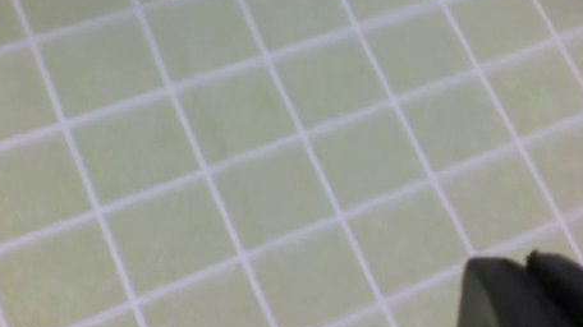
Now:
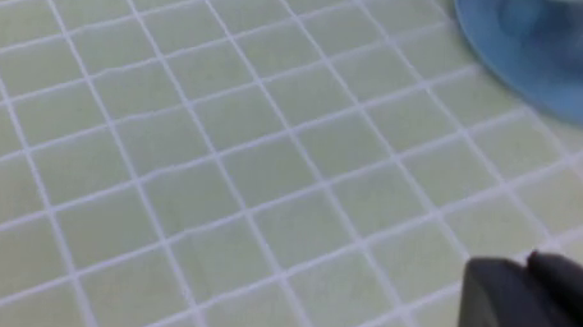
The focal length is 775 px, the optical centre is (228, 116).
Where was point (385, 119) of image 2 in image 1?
[463, 18]
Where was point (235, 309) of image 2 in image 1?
[289, 260]
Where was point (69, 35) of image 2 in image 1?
out of view
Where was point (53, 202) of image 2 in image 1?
[67, 114]
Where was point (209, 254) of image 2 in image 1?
[257, 189]
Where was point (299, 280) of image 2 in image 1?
[362, 224]
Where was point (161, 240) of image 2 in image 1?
[200, 169]
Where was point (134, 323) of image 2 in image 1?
[173, 275]
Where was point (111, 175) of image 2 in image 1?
[137, 80]
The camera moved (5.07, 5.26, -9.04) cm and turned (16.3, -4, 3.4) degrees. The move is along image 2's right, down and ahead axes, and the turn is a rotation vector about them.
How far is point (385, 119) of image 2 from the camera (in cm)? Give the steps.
In image 1: (463, 18)
Lens distortion: small
Without the rotation = (463, 18) rotated by (-16.3, 4, -3.4) degrees = (525, 224)
Shift in x = 525 - 385 = 140 px
Pixels from centre = 525 - 228 = 297 px
Depth = (focal length * move right - pixels from centre * move ahead) / shift = (775 * 5.07 - 297 * (-9.04)) / 140 = (3929.25 - (-2684.88)) / 140 = 6614.13 / 140 = 47.2 cm
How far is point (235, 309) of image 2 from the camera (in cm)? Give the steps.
In image 1: (289, 260)
Lens distortion: small
Without the rotation = (289, 260) rotated by (-16.3, 4, -3.4) degrees = (370, 504)
Shift in y = 504 - 309 = 195 px
Pixels from centre = 504 - 116 = 388 px
Depth = (focal length * move down - pixels from centre * move ahead) / shift = (775 * 5.26 - 388 * (-9.04)) / 195 = (4076.5 - (-3507.52)) / 195 = 7584.02 / 195 = 38.9 cm
